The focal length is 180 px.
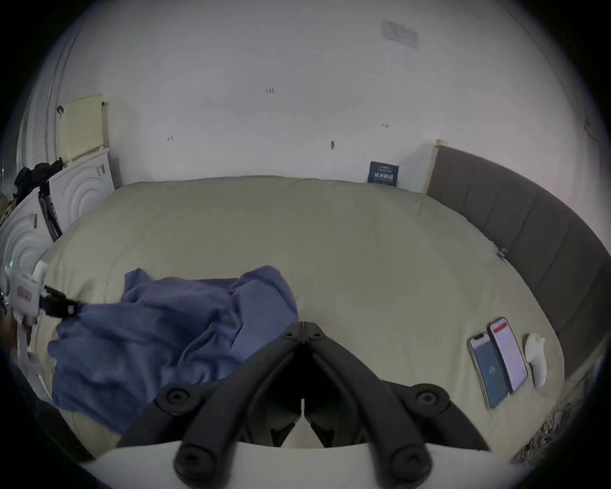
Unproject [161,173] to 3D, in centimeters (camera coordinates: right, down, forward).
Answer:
(-93.5, -46.4, 86.7)

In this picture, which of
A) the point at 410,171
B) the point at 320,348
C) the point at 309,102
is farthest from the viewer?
the point at 410,171

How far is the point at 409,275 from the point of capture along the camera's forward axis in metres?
0.320

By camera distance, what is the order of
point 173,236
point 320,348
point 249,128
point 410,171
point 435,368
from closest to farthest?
point 320,348, point 435,368, point 173,236, point 249,128, point 410,171

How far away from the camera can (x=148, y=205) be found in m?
0.548

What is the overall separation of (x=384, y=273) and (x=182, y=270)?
0.389 metres

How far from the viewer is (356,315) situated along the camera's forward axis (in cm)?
25.1

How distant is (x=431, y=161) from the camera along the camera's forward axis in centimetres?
80.1

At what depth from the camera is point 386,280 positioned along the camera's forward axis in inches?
12.20

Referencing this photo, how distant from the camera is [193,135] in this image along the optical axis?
0.762 metres

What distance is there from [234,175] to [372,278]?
0.906 metres

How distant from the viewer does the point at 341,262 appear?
34.8 cm

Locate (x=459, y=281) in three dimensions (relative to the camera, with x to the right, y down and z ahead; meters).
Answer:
(0.341, 0.082, 0.300)

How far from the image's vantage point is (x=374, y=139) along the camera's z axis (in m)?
0.797

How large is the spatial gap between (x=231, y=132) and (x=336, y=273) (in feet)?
2.960

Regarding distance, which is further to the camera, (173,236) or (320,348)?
(173,236)

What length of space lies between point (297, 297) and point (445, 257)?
0.379 metres

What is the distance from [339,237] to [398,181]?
2.491ft

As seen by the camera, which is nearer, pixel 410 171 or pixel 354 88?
pixel 354 88

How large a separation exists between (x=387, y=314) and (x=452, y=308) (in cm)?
14.3

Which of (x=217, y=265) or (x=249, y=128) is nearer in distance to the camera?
(x=217, y=265)

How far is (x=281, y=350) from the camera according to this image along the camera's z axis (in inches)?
3.01

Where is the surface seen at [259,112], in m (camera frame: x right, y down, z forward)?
(-0.231, -0.660, 0.727)
